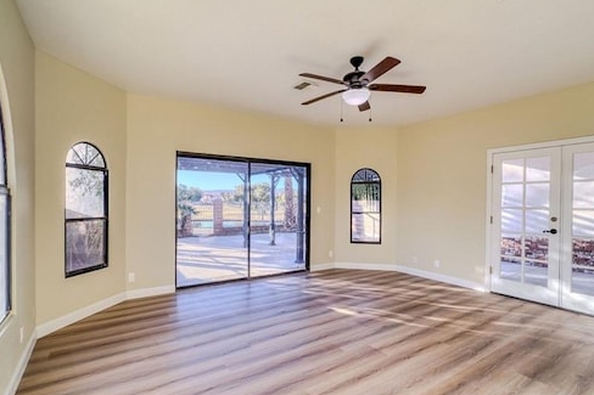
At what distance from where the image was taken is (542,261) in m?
4.38

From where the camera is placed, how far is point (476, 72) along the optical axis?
12.1 ft

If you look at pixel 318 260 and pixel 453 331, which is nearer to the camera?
pixel 453 331

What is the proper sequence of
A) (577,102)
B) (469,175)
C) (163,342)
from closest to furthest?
(163,342) → (577,102) → (469,175)

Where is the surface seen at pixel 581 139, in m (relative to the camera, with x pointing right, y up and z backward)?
(3.55, 0.72, -4.05)

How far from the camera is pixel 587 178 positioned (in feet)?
13.2

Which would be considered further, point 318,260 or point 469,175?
point 318,260

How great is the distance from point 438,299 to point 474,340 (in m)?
1.38

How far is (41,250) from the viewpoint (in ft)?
10.3

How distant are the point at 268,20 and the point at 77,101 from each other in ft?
8.30

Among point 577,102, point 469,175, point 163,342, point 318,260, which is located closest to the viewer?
point 163,342

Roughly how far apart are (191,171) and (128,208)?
125cm

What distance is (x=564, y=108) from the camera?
4221 millimetres

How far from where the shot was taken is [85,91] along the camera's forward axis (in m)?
3.71

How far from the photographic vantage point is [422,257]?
19.4 feet

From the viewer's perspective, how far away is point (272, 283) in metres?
5.31

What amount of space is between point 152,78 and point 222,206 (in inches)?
104

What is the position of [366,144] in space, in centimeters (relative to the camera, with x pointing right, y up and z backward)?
(141, 108, -649)

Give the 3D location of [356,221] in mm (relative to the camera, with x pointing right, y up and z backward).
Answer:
(1215, -515, -6576)

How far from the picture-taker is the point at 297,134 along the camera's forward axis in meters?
6.12

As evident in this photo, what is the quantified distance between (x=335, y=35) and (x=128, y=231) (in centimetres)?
367

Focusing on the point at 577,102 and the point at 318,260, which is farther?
the point at 318,260

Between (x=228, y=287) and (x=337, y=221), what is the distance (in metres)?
2.67
